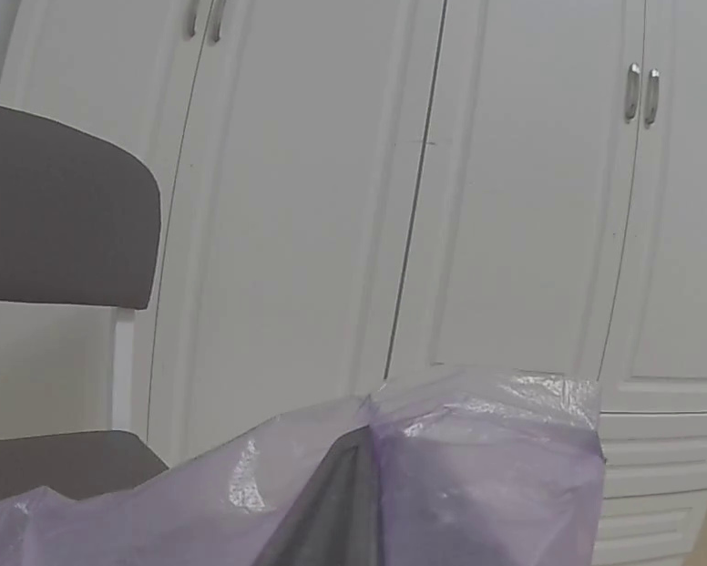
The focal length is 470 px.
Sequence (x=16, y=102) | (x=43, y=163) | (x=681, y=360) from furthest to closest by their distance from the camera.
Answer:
(x=681, y=360)
(x=16, y=102)
(x=43, y=163)

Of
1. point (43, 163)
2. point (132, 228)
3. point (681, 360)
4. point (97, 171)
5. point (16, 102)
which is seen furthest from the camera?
point (681, 360)

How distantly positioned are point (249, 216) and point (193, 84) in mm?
241

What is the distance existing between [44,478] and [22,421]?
0.511 m

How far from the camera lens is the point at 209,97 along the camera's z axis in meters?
0.721

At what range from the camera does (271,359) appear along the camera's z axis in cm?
79.9

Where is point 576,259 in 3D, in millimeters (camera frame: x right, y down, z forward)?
(391, -33, 782)

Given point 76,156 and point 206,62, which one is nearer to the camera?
point 76,156

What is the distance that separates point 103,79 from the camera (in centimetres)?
71.1

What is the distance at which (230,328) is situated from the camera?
0.788m

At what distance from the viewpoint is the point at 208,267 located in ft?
2.526

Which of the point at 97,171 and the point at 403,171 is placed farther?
the point at 403,171

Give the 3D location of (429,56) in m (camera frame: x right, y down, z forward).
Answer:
(0.125, -0.373, 0.716)

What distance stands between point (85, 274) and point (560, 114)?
764 millimetres

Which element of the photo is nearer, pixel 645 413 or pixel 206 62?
pixel 206 62

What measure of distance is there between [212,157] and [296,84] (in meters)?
0.183

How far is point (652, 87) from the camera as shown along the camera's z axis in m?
0.728

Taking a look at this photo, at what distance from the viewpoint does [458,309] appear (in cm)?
79.1

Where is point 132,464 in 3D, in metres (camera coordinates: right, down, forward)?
(-0.249, 0.211, 0.507)

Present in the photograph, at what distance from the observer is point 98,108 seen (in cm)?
72.0

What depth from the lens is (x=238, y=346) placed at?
0.794 meters

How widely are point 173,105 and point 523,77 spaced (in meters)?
0.599

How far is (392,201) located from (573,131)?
34.6cm
